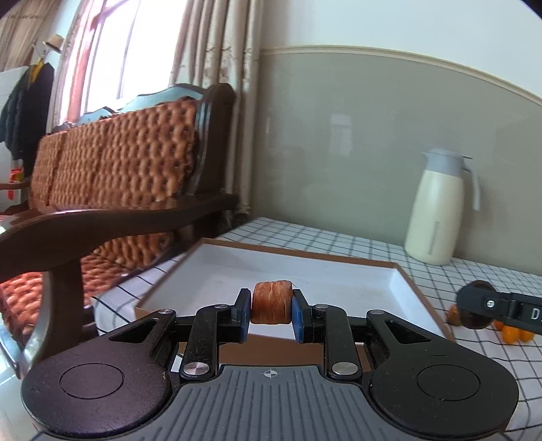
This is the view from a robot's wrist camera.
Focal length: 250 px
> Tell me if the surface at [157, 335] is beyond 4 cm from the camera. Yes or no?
Yes
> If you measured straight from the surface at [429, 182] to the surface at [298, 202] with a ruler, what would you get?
~38.4 cm
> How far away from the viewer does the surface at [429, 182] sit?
~49.6 cm
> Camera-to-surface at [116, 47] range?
~104.1 cm
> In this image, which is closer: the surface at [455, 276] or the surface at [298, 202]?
The surface at [455, 276]
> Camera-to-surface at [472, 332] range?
~26.6 cm
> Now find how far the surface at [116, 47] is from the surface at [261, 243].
~161.7 cm
